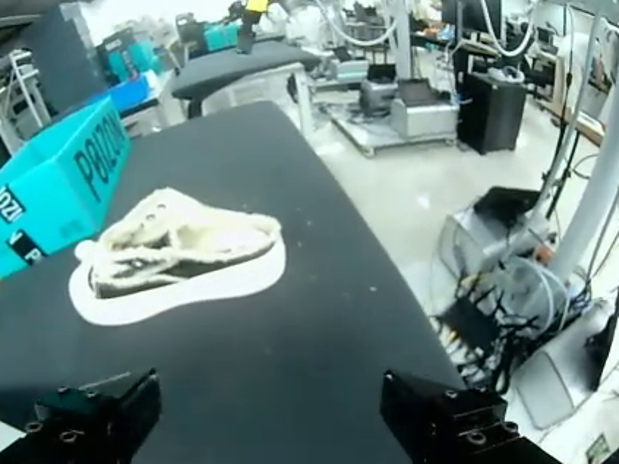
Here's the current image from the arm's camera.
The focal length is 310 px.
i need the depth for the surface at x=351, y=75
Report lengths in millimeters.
It's about 3022 millimeters away.
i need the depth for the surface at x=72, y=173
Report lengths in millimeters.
It's about 374 millimeters away.
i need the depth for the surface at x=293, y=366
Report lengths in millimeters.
It's about 251 millimeters away.
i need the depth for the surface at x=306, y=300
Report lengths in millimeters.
It's about 302 millimeters away.
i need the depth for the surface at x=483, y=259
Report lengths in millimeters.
It's about 897 millimeters away.
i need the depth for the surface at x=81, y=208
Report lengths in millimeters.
It's about 393 millimeters away.
